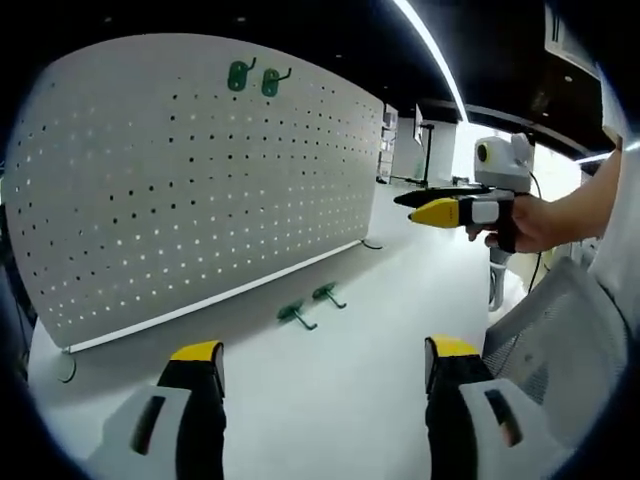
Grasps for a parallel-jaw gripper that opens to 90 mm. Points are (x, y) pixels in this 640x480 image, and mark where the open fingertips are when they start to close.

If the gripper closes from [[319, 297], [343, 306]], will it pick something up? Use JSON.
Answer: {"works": false, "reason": "finger_hits_object"}

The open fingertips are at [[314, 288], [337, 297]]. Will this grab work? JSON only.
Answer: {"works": true}

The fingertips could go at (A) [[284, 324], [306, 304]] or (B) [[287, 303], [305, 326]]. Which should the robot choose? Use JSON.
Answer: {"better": "B", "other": "slips"}

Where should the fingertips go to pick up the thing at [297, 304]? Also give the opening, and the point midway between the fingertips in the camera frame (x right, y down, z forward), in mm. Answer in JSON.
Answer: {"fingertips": [[294, 296], [294, 330]], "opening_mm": 73, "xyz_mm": [-39, 95, 287]}

